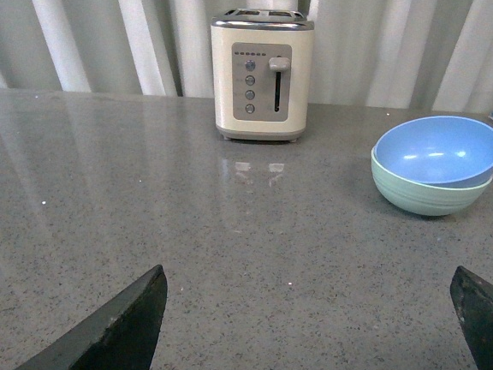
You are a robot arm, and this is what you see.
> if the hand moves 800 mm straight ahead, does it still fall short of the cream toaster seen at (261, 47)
No.
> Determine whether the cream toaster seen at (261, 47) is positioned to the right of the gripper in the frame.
No.
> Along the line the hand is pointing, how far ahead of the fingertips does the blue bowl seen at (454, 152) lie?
Around 12.9 in.
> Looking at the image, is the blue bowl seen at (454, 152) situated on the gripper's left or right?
Right.
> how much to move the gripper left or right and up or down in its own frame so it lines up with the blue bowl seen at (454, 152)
8.7 in right, then 3.4 in down.
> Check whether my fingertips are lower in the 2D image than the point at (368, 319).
No.
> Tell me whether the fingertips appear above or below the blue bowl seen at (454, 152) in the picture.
Below.
